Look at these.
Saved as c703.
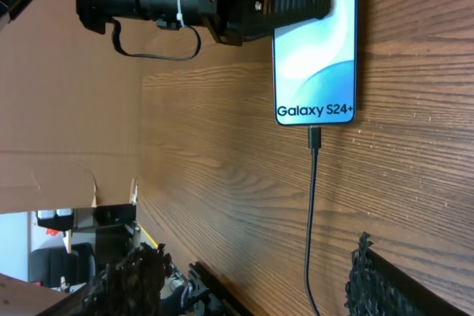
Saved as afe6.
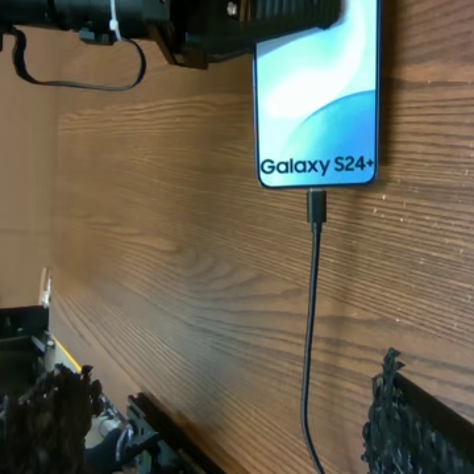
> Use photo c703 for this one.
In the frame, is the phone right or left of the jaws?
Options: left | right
right
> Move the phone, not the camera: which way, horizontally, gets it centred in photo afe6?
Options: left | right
left
